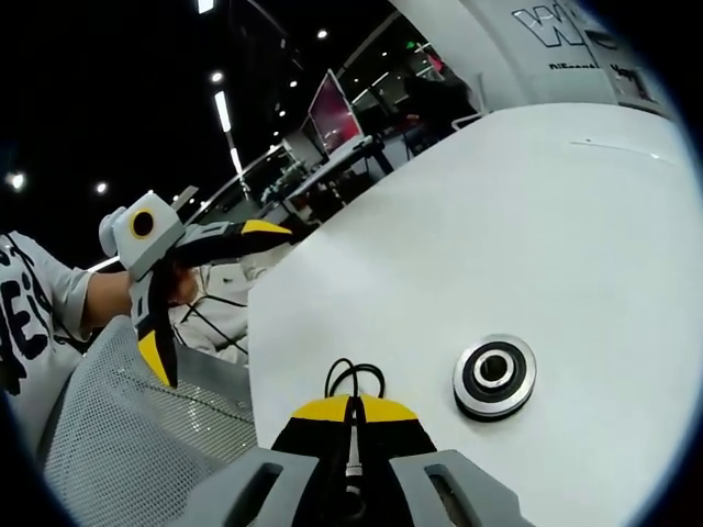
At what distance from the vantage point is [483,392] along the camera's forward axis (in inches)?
3.24

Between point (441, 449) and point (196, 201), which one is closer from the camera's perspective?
point (441, 449)

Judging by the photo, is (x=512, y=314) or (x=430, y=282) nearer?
(x=512, y=314)

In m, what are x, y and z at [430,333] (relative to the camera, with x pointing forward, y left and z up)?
(0.148, -0.051, -0.035)

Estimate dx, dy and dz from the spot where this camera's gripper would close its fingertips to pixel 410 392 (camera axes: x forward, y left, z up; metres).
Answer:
(-0.002, -0.029, -0.004)

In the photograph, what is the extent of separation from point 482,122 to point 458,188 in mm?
606

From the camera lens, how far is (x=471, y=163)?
33.8 cm

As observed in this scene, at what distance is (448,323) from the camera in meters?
0.145

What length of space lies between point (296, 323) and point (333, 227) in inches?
10.47

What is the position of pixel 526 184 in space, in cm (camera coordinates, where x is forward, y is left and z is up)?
(19.9, -20.3, 11.2)

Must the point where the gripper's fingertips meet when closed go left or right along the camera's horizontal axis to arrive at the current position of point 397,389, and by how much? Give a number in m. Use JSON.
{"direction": "right", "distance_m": 0.023}

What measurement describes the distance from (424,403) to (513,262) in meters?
0.119

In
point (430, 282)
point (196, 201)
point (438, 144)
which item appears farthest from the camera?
point (196, 201)

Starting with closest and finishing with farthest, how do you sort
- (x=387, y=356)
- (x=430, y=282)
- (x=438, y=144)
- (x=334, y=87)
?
(x=387, y=356)
(x=430, y=282)
(x=334, y=87)
(x=438, y=144)

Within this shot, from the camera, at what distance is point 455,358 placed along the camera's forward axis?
0.404ft

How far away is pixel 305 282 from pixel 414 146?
72.43 inches

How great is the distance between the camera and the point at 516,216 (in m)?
0.176

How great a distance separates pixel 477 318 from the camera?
0.133 metres

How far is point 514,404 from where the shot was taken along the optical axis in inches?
2.76

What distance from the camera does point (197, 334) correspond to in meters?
0.682

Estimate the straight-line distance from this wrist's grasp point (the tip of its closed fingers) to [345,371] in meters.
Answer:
0.038

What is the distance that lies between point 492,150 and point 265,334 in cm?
49.7

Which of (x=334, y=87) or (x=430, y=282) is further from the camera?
(x=334, y=87)

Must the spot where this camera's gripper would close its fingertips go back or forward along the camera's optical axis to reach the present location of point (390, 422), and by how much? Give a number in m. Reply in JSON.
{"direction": "back", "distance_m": 0.050}

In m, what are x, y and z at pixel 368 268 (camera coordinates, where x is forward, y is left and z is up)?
(0.261, -0.017, 0.014)

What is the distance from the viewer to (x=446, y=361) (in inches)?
4.93

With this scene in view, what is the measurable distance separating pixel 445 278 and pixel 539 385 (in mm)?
115
